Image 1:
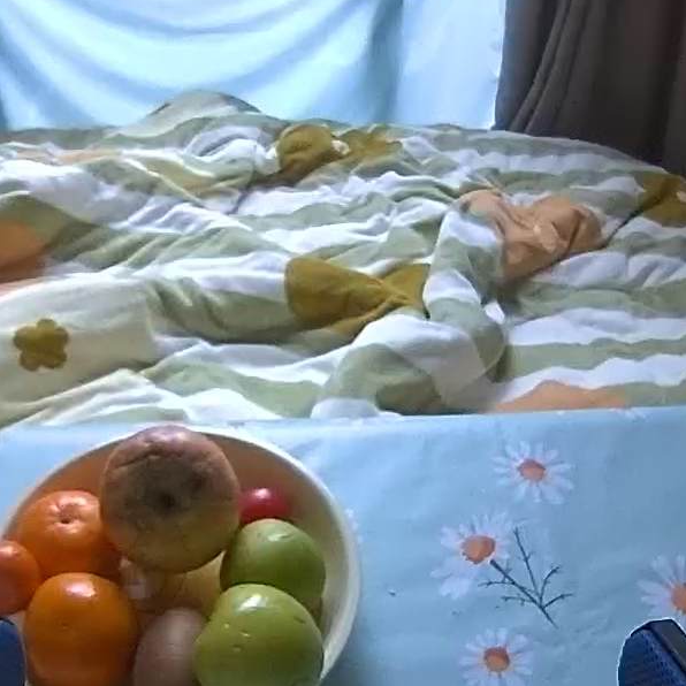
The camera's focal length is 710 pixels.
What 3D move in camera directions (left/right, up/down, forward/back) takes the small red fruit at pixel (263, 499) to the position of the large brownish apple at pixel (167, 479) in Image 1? 4.0 cm left, 1.7 cm up, 6.4 cm back
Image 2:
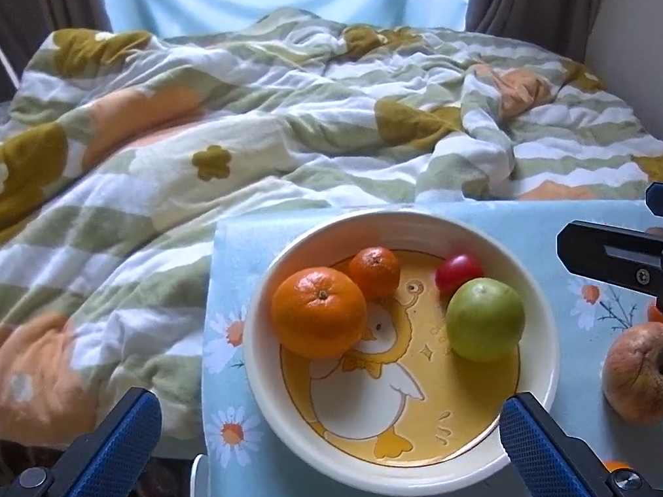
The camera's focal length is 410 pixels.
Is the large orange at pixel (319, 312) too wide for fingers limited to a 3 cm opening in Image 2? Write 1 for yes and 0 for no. 1
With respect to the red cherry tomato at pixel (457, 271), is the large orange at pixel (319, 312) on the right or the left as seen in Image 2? left
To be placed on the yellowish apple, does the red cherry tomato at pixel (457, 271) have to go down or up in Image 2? down
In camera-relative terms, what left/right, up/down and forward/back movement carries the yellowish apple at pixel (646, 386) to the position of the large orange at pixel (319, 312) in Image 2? 20.6 cm left, 4.9 cm up, 3.9 cm forward
